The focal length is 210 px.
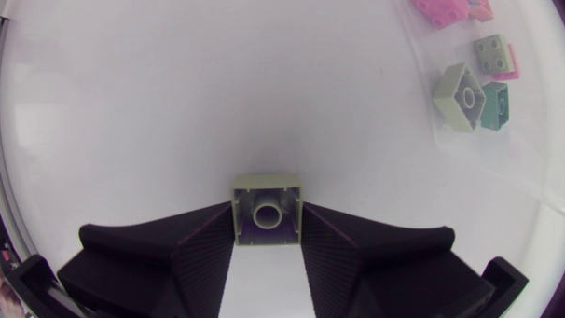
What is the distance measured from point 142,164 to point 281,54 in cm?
10.1

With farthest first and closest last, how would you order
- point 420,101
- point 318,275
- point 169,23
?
point 420,101 > point 169,23 > point 318,275

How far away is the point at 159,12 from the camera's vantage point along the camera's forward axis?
0.293ft

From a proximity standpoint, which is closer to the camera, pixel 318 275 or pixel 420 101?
pixel 318 275

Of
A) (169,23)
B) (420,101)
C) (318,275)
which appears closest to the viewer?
(318,275)

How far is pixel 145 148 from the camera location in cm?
10.4

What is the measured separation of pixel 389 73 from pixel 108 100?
0.571 ft

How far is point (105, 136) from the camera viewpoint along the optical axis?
0.328 ft

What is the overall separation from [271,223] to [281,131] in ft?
0.155

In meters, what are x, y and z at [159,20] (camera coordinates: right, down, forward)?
(-0.072, -0.082, 0.090)

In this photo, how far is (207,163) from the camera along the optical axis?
0.109m

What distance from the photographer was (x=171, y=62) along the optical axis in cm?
9.7

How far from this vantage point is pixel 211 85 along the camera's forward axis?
10.1 centimetres

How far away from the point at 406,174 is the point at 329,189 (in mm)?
55

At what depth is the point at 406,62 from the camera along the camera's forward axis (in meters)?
0.107

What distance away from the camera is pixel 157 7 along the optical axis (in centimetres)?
8.8

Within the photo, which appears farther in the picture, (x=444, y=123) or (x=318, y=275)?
(x=444, y=123)

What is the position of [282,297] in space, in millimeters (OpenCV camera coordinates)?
(1, 101, 131)

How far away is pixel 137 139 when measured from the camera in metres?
0.103

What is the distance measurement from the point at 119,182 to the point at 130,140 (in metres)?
0.030

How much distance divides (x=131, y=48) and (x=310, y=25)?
108mm

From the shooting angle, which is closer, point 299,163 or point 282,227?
point 282,227

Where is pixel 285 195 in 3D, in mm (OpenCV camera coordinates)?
(2, 16, 94)
